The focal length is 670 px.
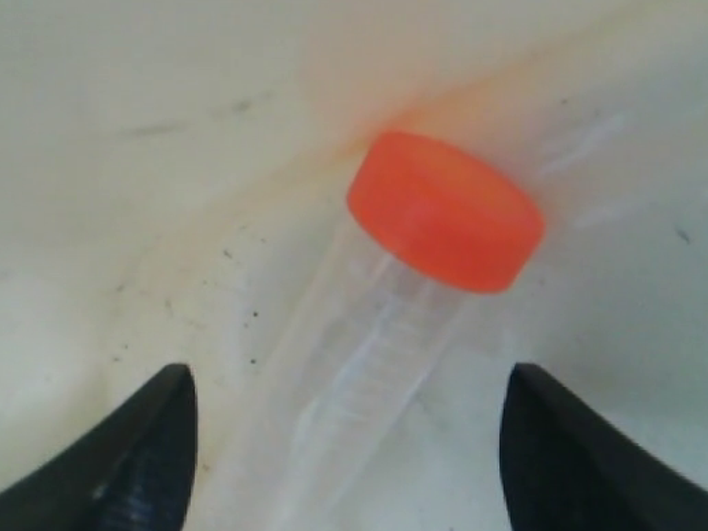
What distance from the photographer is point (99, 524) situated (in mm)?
77

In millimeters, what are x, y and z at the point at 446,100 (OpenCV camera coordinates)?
(17, -31, 126)

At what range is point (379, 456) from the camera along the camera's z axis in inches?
6.48

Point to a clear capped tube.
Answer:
(386, 338)

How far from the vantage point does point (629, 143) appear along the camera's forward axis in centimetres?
12.0

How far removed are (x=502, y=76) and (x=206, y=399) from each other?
105 millimetres

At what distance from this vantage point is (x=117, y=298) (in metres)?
0.146

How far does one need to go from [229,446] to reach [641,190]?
11.4cm

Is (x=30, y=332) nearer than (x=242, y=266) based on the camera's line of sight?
Yes

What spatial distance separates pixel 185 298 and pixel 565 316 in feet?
0.279

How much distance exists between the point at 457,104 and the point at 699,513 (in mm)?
79

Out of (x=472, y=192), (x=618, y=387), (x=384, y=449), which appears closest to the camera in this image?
(x=472, y=192)

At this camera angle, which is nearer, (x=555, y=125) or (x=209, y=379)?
(x=555, y=125)

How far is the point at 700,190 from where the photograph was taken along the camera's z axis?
118mm

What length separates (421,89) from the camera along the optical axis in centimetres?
12.4

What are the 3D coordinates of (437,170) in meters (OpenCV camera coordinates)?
(0.014, -0.016, 0.115)

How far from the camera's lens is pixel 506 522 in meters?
0.157

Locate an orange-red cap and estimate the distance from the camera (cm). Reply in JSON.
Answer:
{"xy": [447, 210], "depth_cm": 11.0}

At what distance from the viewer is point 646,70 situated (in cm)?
11.5
